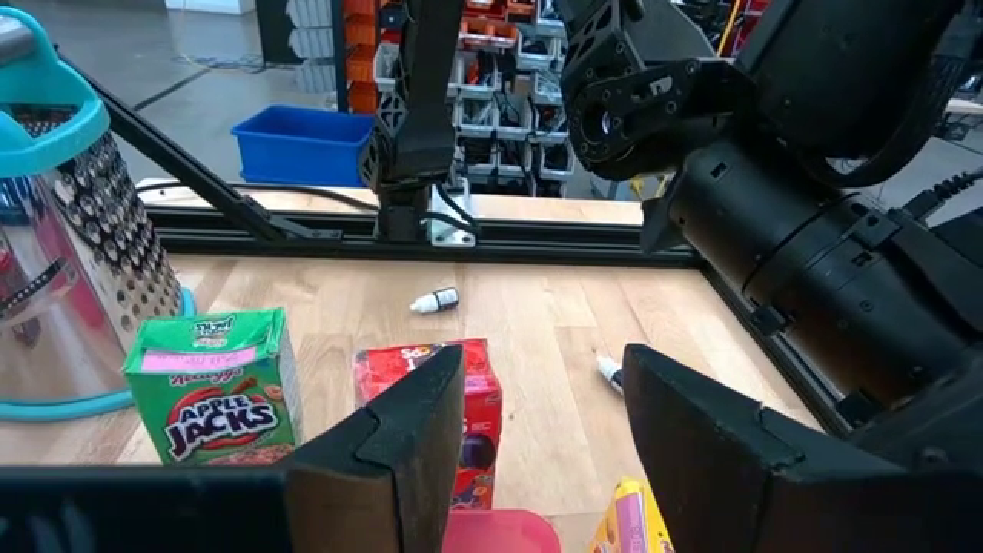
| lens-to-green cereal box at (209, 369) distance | 25.5 centimetres |
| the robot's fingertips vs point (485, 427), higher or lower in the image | higher |
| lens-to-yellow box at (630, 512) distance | 19.7 centimetres |
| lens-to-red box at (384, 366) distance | 25.6 centimetres |
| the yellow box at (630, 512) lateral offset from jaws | 4.4 centimetres right |
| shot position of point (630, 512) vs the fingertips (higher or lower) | lower |
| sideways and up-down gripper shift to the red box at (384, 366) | 6.7 centimetres left / 7.6 centimetres down |
